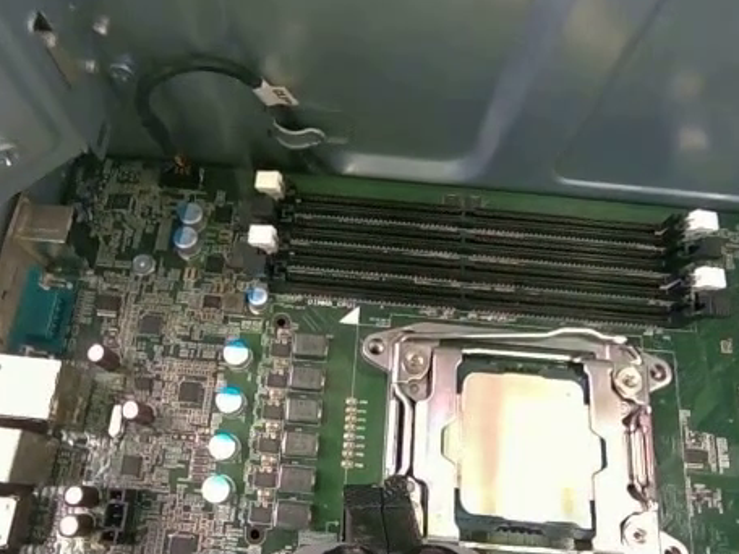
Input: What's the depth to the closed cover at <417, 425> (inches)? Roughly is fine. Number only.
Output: 8
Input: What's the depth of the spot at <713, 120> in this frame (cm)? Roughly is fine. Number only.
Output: 19
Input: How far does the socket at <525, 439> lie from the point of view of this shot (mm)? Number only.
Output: 200
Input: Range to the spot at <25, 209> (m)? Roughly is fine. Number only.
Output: 0.19
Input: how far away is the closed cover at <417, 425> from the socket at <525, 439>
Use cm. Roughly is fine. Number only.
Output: 3
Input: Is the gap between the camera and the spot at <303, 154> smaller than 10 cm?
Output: No.
